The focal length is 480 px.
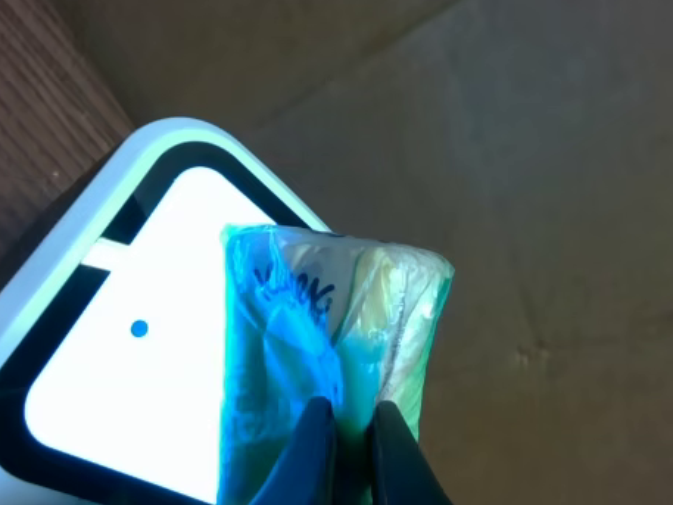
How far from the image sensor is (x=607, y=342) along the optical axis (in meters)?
0.189

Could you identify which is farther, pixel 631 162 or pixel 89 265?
pixel 631 162

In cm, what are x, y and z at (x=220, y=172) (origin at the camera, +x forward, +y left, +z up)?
(12.8, 3.0, 2.1)

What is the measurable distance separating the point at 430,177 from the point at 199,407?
0.412 feet

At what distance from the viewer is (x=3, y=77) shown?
0.188 m

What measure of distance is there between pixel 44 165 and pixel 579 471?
26.6 cm

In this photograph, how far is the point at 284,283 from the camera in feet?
0.327

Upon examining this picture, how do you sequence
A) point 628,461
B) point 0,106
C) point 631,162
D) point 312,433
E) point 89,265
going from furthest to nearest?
point 628,461, point 0,106, point 631,162, point 89,265, point 312,433

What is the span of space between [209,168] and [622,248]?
0.493 ft

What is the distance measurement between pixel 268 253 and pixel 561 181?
4.92 inches

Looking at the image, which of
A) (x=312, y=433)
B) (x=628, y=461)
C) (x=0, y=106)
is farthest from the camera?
(x=628, y=461)

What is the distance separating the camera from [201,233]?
0.399ft

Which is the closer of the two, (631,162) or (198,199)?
(198,199)

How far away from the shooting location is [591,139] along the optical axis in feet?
0.539

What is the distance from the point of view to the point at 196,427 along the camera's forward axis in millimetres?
114

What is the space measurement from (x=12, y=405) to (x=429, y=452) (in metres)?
0.205

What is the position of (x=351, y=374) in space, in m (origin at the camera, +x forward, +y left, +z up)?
(0.087, -0.003, -0.022)

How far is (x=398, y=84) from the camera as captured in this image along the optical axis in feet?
0.607

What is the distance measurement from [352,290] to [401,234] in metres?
0.121

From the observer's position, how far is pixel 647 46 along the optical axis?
14.7 centimetres

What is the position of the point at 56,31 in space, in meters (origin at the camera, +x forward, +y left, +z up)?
(0.214, 0.122, 0.096)

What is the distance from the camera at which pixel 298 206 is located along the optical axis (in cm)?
15.0

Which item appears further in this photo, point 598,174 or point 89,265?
point 598,174
